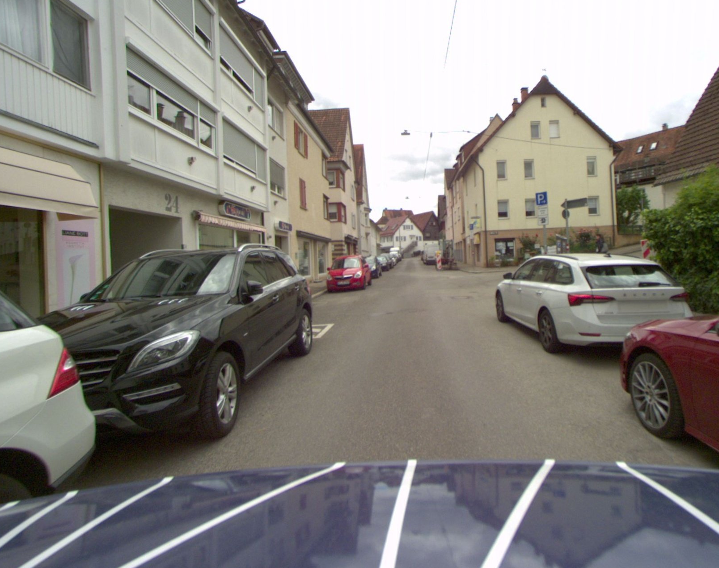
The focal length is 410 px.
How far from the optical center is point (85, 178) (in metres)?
7.75

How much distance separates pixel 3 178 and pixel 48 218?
0.64 m

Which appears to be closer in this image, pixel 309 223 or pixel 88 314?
pixel 88 314

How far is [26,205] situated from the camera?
576 centimetres

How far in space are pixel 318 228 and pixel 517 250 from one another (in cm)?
1509

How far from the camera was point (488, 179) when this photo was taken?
1163 inches

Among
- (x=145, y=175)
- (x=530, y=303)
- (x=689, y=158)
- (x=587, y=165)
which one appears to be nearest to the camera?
(x=530, y=303)

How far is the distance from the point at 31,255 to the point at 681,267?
11970 millimetres

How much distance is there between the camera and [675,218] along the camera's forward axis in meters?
7.09

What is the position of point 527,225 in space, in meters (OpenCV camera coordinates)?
(12.98, -4.39, 29.34)

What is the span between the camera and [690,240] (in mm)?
7046

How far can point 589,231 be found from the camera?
28.7 metres

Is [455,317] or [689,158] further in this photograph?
[689,158]

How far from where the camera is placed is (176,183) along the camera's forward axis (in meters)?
9.97

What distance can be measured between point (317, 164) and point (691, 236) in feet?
71.2

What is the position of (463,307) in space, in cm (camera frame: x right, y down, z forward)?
(320, 69, 1190)

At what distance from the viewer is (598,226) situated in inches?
1127

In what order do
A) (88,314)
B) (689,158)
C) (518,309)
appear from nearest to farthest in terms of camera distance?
(88,314)
(518,309)
(689,158)

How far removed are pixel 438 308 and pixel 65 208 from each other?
870 centimetres

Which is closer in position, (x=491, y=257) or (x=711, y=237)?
(x=711, y=237)

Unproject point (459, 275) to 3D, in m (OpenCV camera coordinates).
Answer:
(6.62, -0.52, 25.55)

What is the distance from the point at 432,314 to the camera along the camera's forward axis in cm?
1087

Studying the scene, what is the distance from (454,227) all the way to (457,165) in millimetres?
8592
